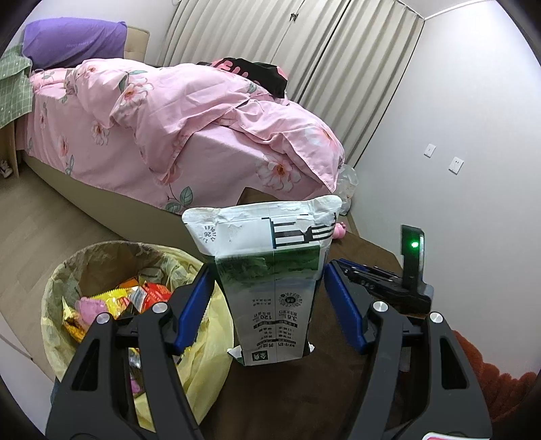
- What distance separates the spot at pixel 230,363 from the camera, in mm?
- 167 millimeters
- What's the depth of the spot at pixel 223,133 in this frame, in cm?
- 50 centimeters
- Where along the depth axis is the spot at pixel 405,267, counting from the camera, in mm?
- 220 millimeters
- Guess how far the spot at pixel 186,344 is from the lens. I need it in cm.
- 7 centimeters
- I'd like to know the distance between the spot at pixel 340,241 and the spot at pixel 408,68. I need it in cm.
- 237 centimeters
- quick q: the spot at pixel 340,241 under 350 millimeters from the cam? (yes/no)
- no
